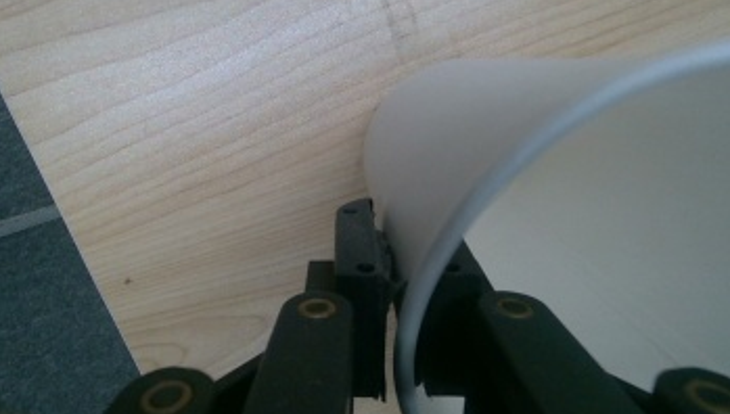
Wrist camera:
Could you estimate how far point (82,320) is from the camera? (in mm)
Roughly 881 millimeters.

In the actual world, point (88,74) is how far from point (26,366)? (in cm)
Roughly 101.5 centimeters.

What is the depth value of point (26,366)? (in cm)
Roughly 89.1 centimeters.

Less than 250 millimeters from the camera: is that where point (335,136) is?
Yes.

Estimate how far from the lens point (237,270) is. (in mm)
Roughly 187 millimeters.

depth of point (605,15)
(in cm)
Roughly 18.3 centimeters.

